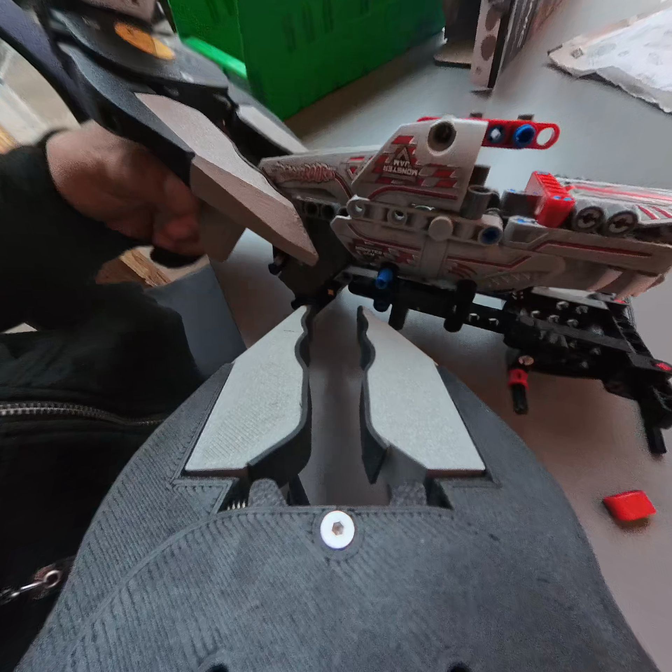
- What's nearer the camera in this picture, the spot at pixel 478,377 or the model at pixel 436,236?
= model at pixel 436,236
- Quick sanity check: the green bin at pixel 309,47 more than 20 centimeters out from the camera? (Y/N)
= Y.
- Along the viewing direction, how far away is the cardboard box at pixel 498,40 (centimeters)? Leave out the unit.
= 25.7
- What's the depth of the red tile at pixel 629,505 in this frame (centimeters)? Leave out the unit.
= 11.8
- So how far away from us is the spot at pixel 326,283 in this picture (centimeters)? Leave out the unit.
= 14.7
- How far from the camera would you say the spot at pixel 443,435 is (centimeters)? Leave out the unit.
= 7.1
